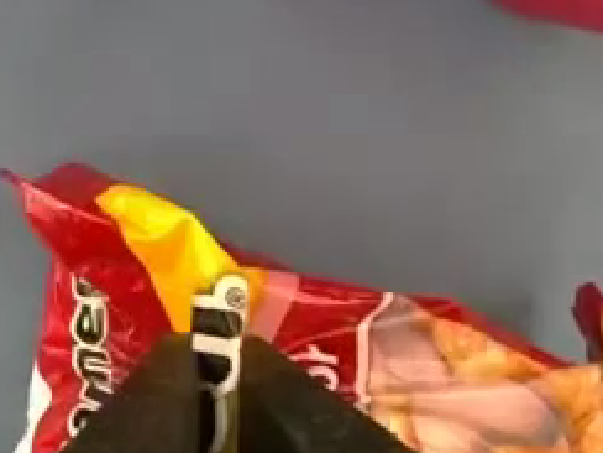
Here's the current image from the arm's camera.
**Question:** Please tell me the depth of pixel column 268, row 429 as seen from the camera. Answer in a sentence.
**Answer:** It's roughly 8.1 centimetres from the lens.

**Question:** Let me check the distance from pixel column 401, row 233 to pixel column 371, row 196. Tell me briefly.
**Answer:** Best guess: 0.9 centimetres.

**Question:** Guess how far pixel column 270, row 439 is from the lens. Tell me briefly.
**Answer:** Approximately 8.0 centimetres.

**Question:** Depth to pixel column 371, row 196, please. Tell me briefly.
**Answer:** 13.5 centimetres.

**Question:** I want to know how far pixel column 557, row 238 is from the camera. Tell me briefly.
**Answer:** 15.3 centimetres, roughly.

